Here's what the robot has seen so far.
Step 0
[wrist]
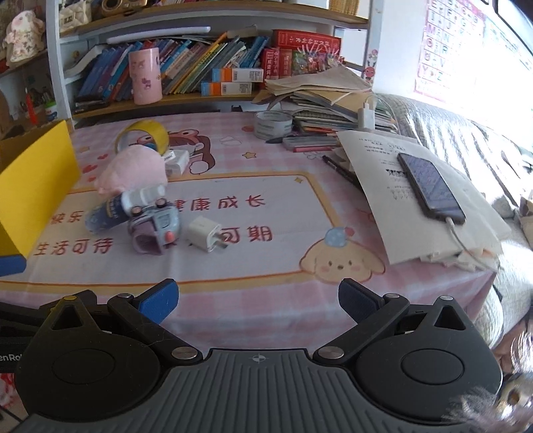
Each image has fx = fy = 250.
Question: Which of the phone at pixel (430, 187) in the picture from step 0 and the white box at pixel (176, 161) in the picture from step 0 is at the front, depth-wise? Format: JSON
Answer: {"estimate": "phone"}

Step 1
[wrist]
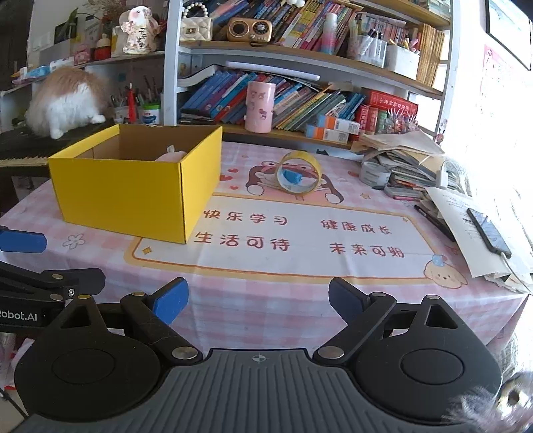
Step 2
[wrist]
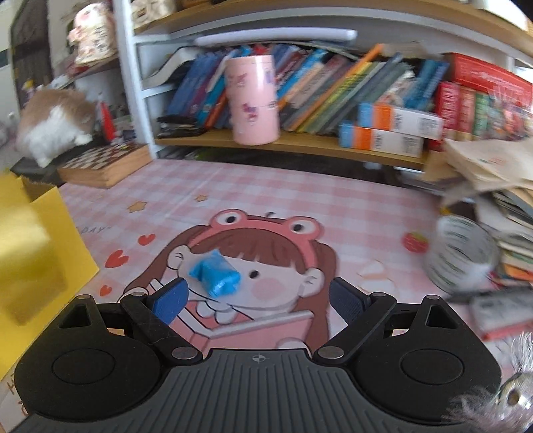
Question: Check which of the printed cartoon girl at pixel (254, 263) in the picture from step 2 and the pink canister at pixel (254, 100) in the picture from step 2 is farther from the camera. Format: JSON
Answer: {"estimate": "pink canister"}

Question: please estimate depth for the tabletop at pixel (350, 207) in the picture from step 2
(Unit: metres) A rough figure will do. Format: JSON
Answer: {"estimate_m": 0.32}

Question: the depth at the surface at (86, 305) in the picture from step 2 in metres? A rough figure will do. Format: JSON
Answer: {"estimate_m": 0.07}

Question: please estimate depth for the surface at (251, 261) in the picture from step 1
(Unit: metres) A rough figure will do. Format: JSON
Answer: {"estimate_m": 0.32}

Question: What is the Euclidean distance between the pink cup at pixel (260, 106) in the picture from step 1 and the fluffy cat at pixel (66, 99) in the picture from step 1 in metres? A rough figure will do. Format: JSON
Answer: {"estimate_m": 0.66}

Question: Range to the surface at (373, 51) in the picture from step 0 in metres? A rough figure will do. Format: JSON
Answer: {"estimate_m": 0.54}

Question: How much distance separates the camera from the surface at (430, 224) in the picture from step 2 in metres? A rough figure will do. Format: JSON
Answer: {"estimate_m": 0.28}

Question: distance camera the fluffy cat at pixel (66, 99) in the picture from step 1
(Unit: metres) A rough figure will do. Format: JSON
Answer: {"estimate_m": 0.57}

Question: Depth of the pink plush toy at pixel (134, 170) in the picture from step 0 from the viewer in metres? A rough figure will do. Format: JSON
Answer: {"estimate_m": 0.29}

